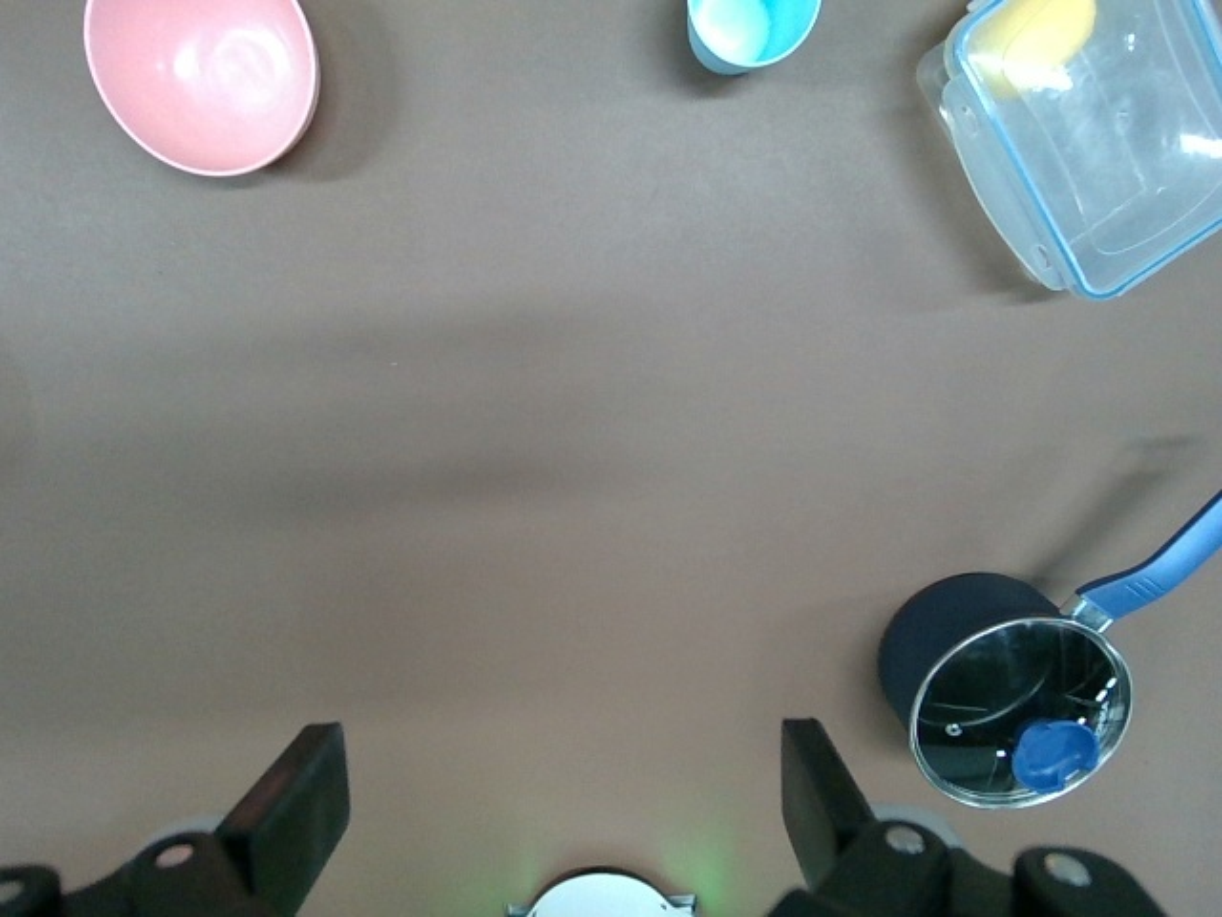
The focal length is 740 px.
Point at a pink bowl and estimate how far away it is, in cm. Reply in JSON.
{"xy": [203, 83], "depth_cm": 48.3}
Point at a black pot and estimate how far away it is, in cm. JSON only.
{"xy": [1003, 684], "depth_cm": 60.5}
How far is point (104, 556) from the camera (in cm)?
59.7
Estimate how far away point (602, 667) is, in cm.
63.3
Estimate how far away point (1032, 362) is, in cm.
56.1
